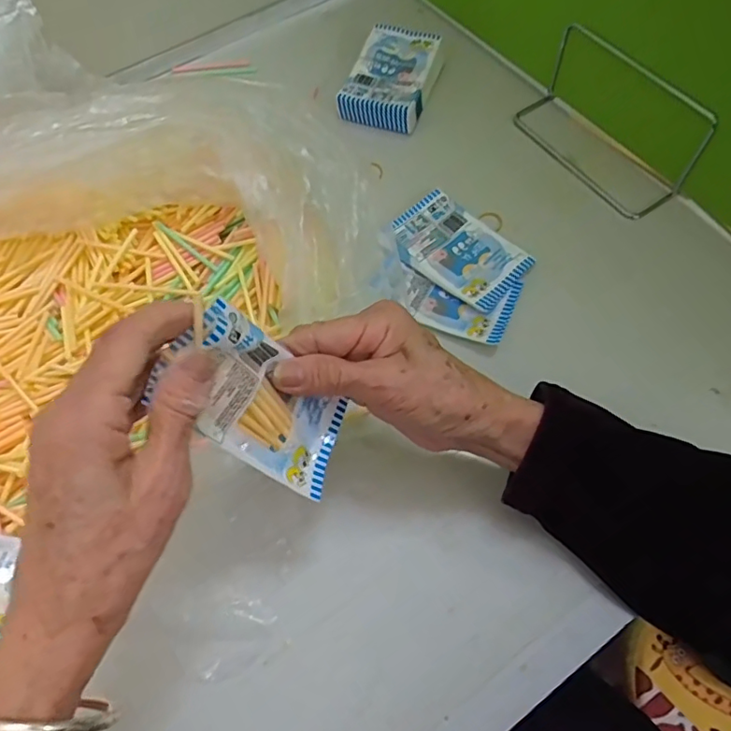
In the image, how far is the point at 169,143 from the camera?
0.395 m

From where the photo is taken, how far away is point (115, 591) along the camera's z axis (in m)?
0.197

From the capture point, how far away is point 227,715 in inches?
12.32

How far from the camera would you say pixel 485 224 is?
1.473 ft

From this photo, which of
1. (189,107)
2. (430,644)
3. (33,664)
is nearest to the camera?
(33,664)

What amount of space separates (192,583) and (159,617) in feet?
0.082

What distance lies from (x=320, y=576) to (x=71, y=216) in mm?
319

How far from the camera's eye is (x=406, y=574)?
34.0cm

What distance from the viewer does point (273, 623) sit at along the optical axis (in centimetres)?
33.2

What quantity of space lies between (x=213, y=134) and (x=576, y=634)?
394mm

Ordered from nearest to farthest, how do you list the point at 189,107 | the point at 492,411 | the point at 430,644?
the point at 492,411 → the point at 430,644 → the point at 189,107

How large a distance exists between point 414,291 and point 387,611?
225 mm

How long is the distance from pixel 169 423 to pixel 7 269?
0.277 m

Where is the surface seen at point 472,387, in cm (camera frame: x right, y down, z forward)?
(5.4, 1.1, 28.6)

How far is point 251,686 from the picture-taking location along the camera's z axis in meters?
0.319

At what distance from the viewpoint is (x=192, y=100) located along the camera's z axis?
400 mm

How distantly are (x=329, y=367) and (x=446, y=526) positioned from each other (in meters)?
0.136

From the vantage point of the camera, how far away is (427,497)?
35.1 cm

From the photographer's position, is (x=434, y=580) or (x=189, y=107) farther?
(x=189, y=107)

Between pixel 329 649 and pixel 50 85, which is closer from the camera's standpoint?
pixel 329 649

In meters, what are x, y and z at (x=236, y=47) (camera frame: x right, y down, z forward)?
(-0.126, -0.311, 0.549)

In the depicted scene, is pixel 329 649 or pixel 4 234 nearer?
pixel 329 649

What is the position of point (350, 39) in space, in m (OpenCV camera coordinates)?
(-0.015, -0.321, 0.555)
